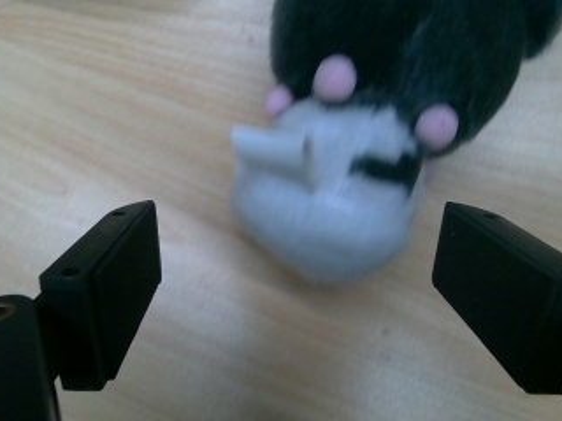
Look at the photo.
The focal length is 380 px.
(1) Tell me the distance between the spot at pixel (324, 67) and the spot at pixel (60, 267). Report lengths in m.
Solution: roughly 0.072 m
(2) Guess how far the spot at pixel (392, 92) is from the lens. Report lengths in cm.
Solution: roughly 9.3 cm
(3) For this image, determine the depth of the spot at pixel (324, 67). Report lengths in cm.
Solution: roughly 9.3 cm
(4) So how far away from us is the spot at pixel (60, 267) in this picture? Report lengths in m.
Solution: roughly 0.066 m
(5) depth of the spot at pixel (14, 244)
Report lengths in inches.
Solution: roughly 5.9 in
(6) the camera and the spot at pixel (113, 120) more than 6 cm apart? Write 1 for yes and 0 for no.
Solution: 1
